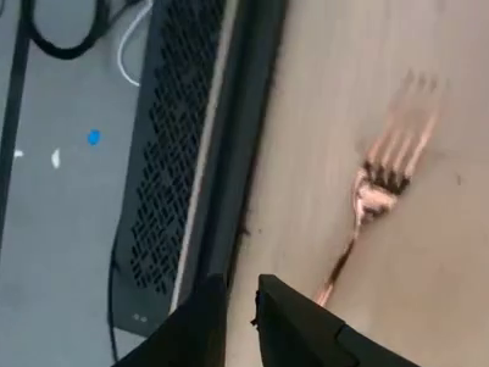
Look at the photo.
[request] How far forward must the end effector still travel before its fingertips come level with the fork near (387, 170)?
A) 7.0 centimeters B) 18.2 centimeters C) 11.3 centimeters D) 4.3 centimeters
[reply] A
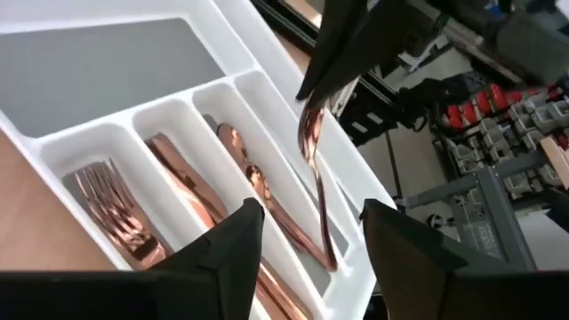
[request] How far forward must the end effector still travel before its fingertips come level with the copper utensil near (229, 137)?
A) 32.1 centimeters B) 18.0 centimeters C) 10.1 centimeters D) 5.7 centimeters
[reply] B
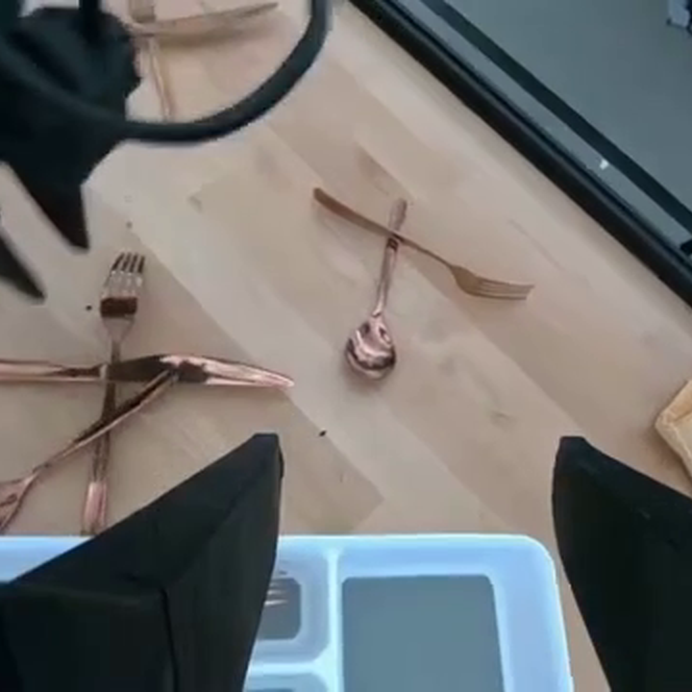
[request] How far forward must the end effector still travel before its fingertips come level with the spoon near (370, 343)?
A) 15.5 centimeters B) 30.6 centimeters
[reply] B
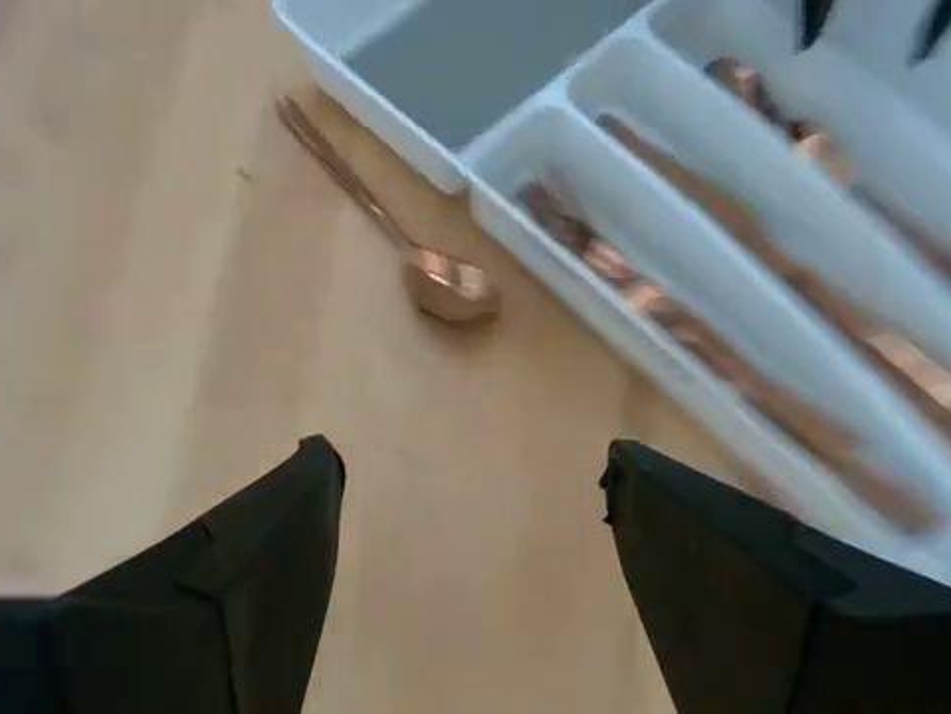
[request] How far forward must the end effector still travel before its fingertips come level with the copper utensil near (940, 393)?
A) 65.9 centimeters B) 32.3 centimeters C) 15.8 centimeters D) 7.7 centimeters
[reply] C
